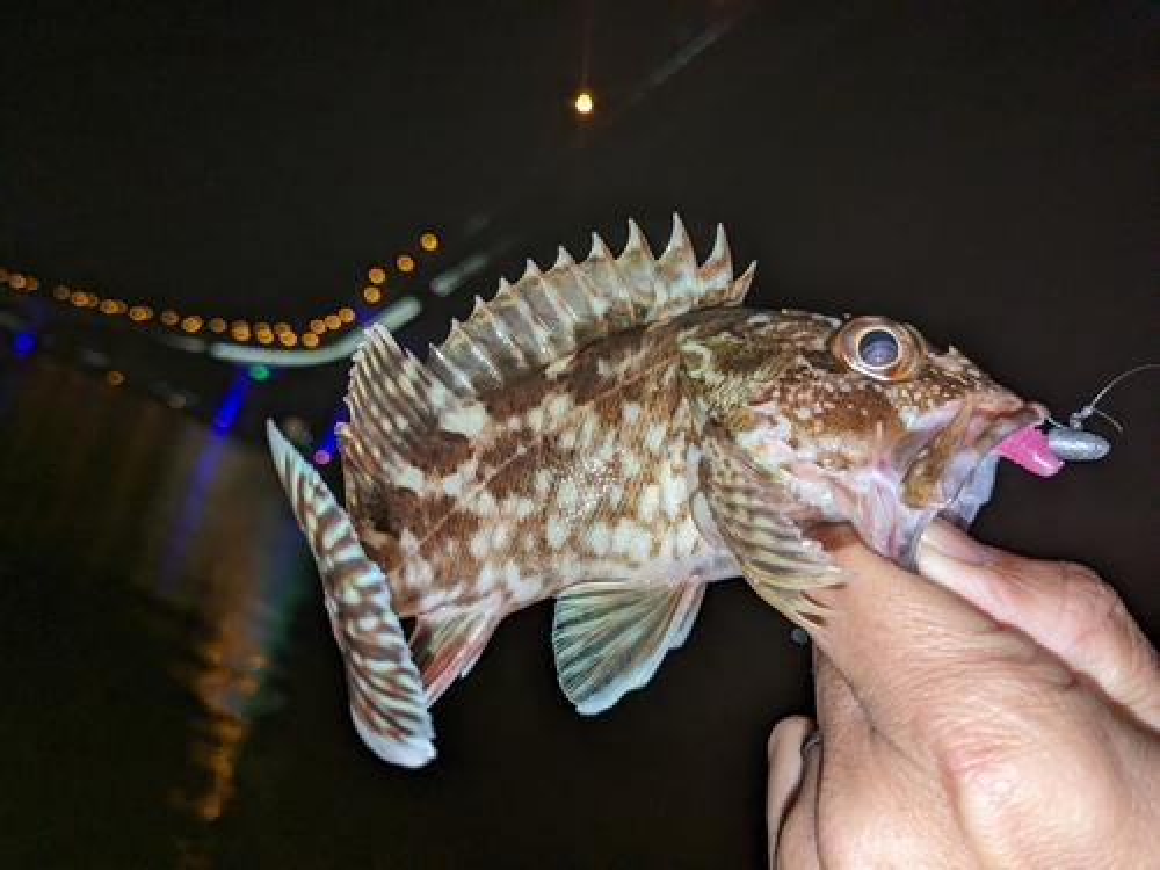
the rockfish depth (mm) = 192
